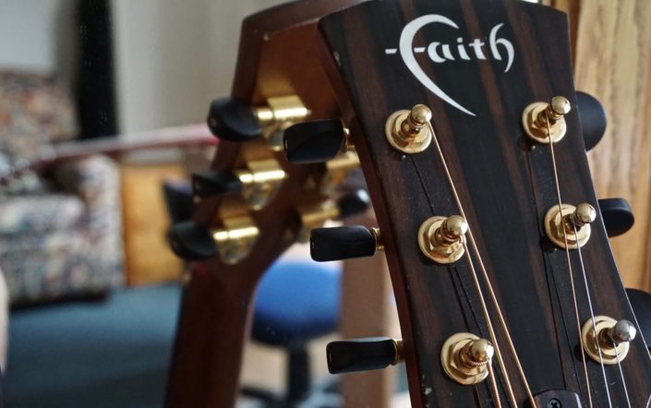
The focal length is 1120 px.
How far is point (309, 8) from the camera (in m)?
0.360
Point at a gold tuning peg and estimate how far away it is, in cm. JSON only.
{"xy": [608, 339], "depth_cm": 32.4}
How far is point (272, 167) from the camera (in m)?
0.403
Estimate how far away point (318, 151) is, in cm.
32.1
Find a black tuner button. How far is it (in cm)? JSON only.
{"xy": [363, 354], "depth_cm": 31.6}
